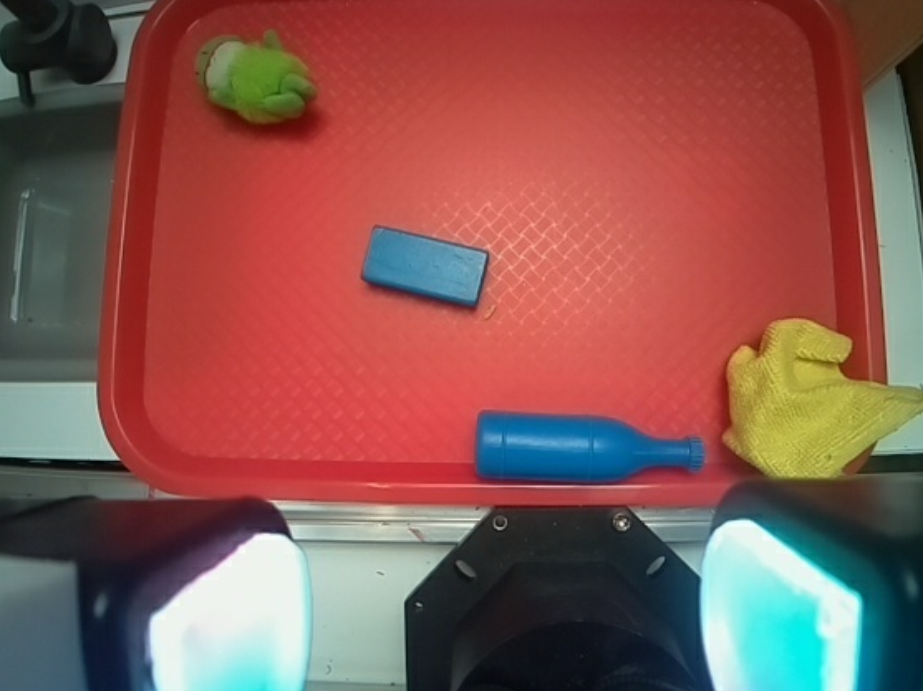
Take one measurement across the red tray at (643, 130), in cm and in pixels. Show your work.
Real size ≈ 45.2 cm
Opposite edges: (110, 229), (874, 229)
Size in the image = 874 - 110 = 764 px
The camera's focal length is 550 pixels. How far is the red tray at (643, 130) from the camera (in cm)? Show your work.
Depth = focal length · real size / size in the image = 550 · 45.2 / 764 = 32.5 cm
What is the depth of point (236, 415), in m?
0.32
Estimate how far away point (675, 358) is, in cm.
31.9
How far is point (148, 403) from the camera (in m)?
0.32
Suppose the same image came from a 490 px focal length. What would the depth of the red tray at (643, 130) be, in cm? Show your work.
Depth = focal length · real size / size in the image = 490 · 45.2 / 764 = 29.0 cm
